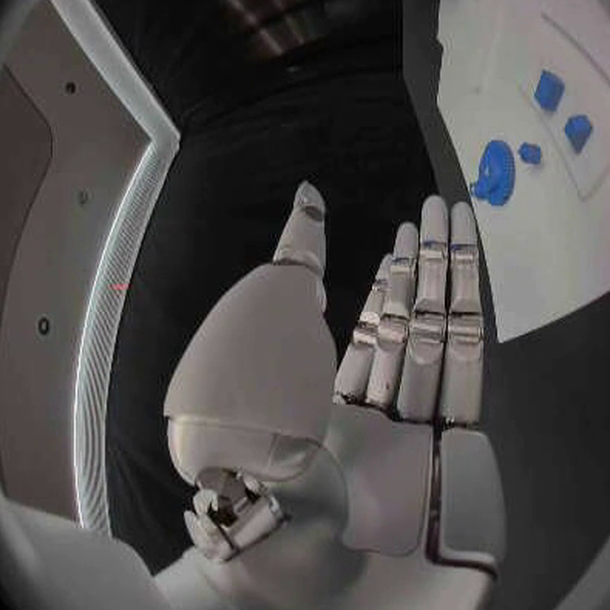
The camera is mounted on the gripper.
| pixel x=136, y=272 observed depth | 99.7 cm |
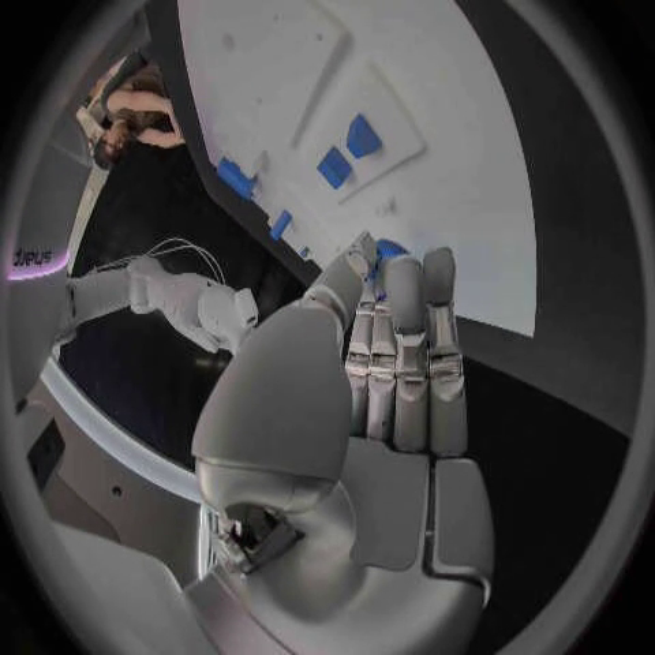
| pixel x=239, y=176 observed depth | 21.6 cm |
